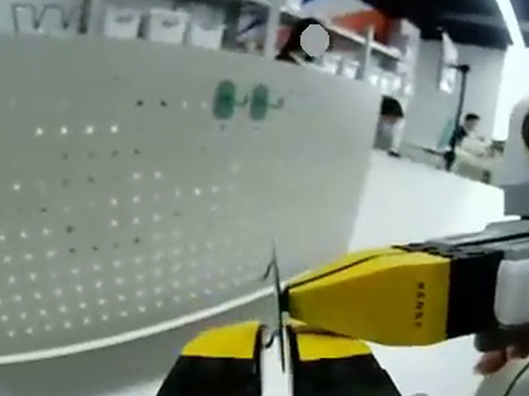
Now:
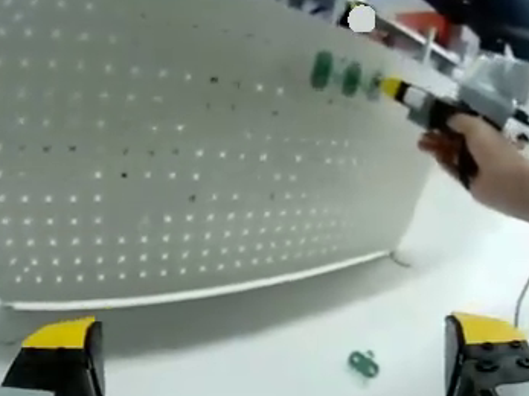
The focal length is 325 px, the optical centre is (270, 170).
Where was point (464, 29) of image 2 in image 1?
[403, 23]
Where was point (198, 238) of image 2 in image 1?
[147, 277]
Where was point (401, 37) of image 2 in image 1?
[340, 39]
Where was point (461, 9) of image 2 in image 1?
[398, 4]
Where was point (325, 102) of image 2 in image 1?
[248, 129]
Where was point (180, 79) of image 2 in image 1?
[103, 133]
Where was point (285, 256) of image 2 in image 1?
[238, 281]
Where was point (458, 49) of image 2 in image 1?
[398, 43]
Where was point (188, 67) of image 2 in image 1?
[108, 120]
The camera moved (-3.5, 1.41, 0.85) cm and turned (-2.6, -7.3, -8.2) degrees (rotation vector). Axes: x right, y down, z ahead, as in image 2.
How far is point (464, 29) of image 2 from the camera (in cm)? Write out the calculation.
Same point in image 1: (403, 23)
Lens distortion: too large to triangulate
Depth ≈ 404.0 cm
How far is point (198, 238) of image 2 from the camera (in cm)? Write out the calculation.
Same point in image 1: (147, 277)
Lens distortion: too large to triangulate
Depth ≈ 37.2 cm
